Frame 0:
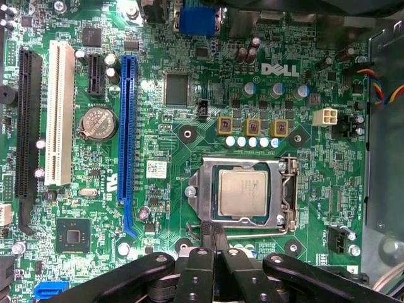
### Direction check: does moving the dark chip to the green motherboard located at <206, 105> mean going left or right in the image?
right

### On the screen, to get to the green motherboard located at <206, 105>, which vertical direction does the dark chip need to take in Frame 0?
down

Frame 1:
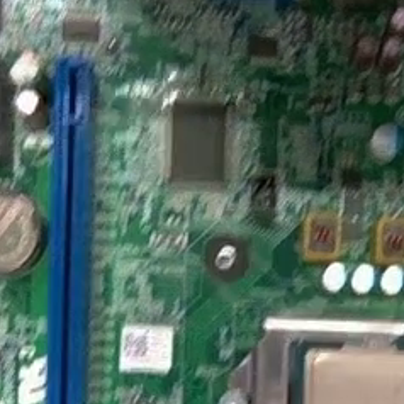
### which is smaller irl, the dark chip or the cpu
the dark chip

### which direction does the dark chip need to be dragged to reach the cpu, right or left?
right

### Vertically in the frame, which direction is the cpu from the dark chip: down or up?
down

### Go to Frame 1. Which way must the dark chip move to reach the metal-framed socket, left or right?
right

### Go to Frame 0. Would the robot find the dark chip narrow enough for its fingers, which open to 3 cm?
yes

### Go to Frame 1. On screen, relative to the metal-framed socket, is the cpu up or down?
down

